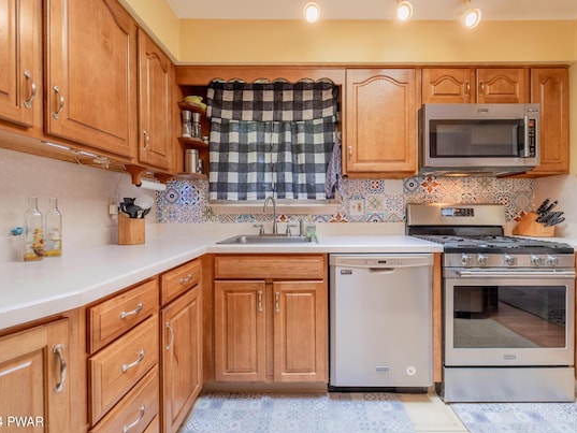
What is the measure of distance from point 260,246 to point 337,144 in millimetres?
979

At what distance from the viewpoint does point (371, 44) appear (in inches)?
83.3

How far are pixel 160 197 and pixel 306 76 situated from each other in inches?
55.3

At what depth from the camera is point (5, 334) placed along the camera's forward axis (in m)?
0.77

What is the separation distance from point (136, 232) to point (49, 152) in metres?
0.67

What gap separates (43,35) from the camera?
113 centimetres

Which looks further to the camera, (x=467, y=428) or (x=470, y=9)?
(x=470, y=9)

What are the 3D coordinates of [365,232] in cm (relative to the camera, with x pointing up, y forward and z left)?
(-12, 244, -60)

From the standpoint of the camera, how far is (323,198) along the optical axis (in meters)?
2.40

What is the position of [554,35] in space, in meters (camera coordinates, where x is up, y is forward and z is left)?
(1.21, 2.05, -1.79)

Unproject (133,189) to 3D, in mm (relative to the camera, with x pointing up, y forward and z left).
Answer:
(186, 2280, 1056)

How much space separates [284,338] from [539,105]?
2.23 metres

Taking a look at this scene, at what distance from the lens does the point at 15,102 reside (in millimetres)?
1034

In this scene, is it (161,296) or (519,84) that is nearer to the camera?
(161,296)

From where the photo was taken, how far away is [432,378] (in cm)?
183

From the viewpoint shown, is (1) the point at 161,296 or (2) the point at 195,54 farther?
(2) the point at 195,54

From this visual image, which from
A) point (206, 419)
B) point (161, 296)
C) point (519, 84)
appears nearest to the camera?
point (161, 296)

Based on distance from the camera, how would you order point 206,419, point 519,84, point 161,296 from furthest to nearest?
point 519,84 → point 206,419 → point 161,296

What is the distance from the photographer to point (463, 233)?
2341 mm

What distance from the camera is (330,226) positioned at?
2462mm

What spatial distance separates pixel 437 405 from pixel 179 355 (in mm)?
1439

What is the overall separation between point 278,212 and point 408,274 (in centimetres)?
108

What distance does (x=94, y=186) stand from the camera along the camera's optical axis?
1919 mm
